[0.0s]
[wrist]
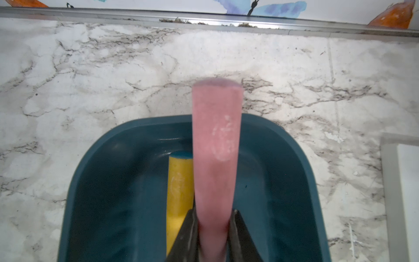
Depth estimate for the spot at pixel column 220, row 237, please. about 7.9 cm
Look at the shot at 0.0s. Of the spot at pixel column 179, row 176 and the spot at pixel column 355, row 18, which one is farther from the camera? the spot at pixel column 355, row 18
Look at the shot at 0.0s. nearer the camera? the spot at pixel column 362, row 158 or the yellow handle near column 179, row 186 the yellow handle near column 179, row 186
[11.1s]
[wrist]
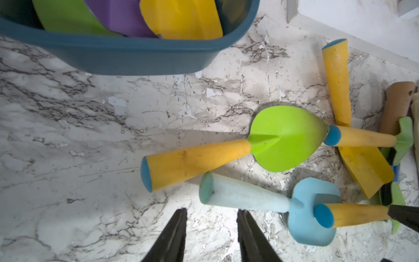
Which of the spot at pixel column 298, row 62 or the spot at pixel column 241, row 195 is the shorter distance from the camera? the spot at pixel column 241, row 195
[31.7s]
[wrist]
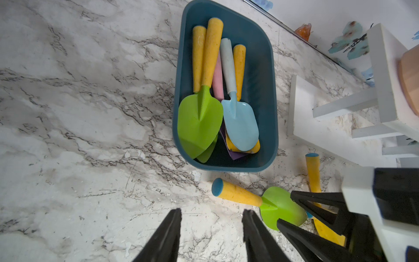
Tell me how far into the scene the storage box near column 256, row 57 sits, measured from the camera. about 29.5 cm
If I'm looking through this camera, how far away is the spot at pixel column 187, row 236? about 21.7 cm
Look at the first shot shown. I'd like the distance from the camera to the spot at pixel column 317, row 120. about 17.6 cm
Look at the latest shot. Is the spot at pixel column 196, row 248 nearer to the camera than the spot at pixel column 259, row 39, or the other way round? the spot at pixel column 196, row 248
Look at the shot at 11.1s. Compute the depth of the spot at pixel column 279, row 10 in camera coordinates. about 19.3 cm
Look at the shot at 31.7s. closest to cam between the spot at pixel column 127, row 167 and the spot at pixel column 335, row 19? the spot at pixel column 127, row 167
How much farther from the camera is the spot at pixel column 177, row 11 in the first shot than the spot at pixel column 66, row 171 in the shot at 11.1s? 10.4 cm
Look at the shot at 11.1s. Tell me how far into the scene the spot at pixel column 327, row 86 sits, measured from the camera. about 21.4 cm
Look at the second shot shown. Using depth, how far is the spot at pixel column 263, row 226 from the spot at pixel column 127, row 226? about 14.1 cm
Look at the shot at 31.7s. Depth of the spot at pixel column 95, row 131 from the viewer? about 19.7 cm
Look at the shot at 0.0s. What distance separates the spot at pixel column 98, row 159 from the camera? about 10.5 cm
